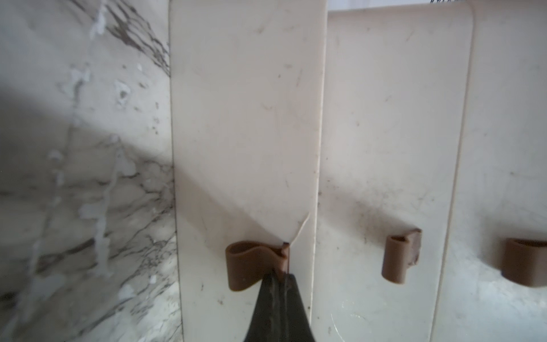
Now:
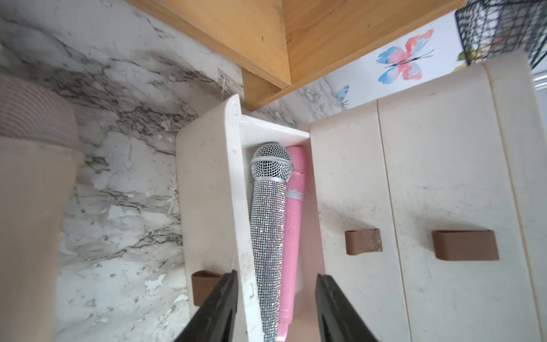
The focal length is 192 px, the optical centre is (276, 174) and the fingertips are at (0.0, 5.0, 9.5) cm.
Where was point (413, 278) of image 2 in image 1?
[452, 302]
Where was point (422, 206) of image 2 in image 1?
[498, 201]
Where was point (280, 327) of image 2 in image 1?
out of view
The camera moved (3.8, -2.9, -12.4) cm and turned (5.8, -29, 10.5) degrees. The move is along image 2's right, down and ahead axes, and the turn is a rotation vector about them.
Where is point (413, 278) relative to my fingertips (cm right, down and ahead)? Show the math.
In image 1: (452, 302)
Lens distortion: small
Corrected for the turn = (452, 302) rotated by (-5.8, 29, -10.5) degrees = (1047, 466)
Shift in x = 1047 - 413 = 634 px
Pixels from centre = 1047 - 276 = 771 px
Depth = (focal length * move right - pixels from centre * move ahead) / shift = (192 * 3.8 - 771 * (-12.4)) / 634 = (729.6 - (-9560.4)) / 634 = 10290 / 634 = 16.2 cm
Right of the camera ≈ 11.6 cm
Down from the camera ≈ 8.3 cm
From the fingertips = (right, down, depth) - fingertips = (11.6, 8.3, 16.2) - (0.0, 5.0, 9.5) = (11.6, 3.3, 6.7) cm
If I closed now, would that point be between the fingertips? no
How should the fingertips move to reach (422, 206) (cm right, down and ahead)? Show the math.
In image 1: (498, 201)
Lens distortion: small
Corrected for the turn = (498, 201) rotated by (-5.8, 29, -10.5) degrees = (1225, 148)
Shift in x = 1225 - 422 = 803 px
Pixels from centre = 1225 - 276 = 949 px
Depth = (focal length * move right - pixels from centre * move ahead) / shift = (192 * 3.8 - 949 * (-12.4)) / 803 = (729.6 - (-11767.6)) / 803 = 12497.2 / 803 = 15.6 cm
Right of the camera ≈ 11.9 cm
Down from the camera ≈ 2.4 cm
From the fingertips = (right, down, depth) - fingertips = (11.9, 2.4, 15.6) - (0.0, 5.0, 9.5) = (11.9, -2.6, 6.1) cm
If I closed now, would that point be between the fingertips? no
